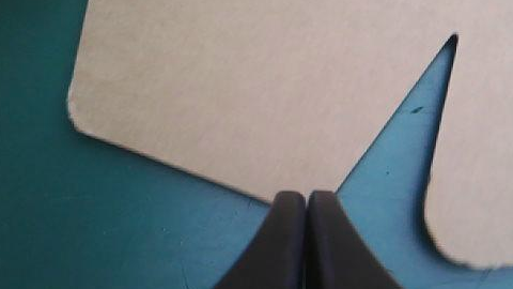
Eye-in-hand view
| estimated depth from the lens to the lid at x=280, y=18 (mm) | 247 |
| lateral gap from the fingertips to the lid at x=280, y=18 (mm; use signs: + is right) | -11 |
